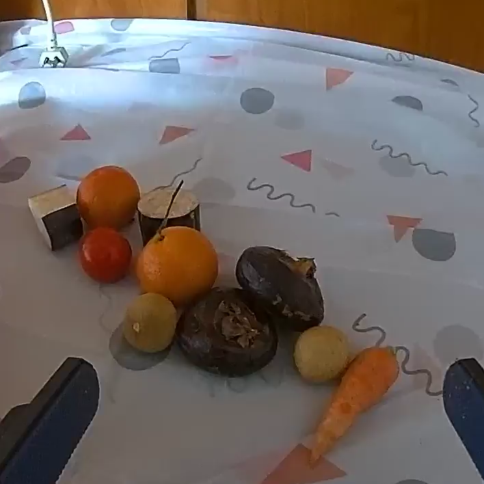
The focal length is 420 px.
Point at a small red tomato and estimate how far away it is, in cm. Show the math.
Position in the image: (105, 255)
Opposite edges: (105, 227), (105, 284)
Apparent size = 284 − 227 = 57 px
Real size ≈ 2.9 cm
Depth = focal length × real size ÷ apparent size = 420 × 2.9 ÷ 57 = 21.4 cm
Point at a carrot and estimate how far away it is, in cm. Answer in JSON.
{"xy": [355, 395], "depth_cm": 16.4}
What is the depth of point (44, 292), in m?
0.202
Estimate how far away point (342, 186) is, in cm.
29.1
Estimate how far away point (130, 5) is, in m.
0.453
